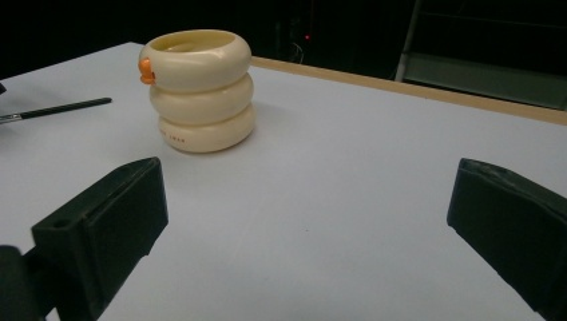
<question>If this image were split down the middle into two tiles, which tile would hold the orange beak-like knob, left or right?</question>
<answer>left</answer>
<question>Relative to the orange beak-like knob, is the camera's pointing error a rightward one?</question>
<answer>yes</answer>
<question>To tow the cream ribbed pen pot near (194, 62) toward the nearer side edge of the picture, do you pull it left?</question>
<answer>yes</answer>
